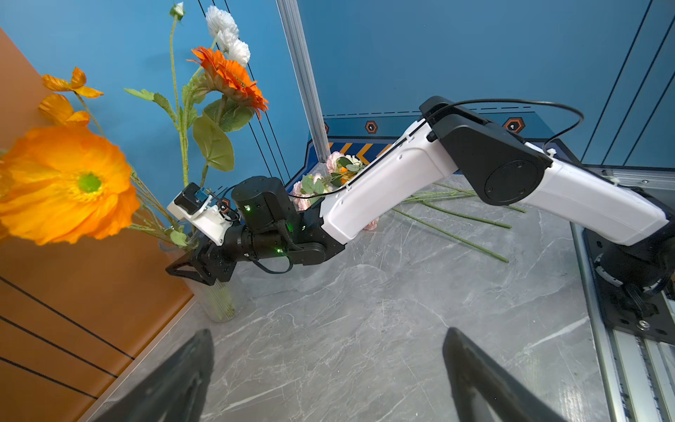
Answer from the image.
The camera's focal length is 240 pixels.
Report the depth value at the point at x=77, y=328. [centimeters]
43

Say the depth of the point at x=523, y=61. [centimeters]
53

Give me the difference in range between the point at x=537, y=73 and the point at x=94, y=345, the first being farther. [centimeters]
8

Let me know the depth of the point at x=488, y=371. [centimeters]
7

From where this photo was taken, how far away is the point at x=279, y=165? [centimeters]
80

What is the distance between the camera and the point at x=480, y=288? [centimeters]
43

If I drew a straight line from the point at x=94, y=345 to the point at x=480, y=288, how long would it be? [centimeters]
73

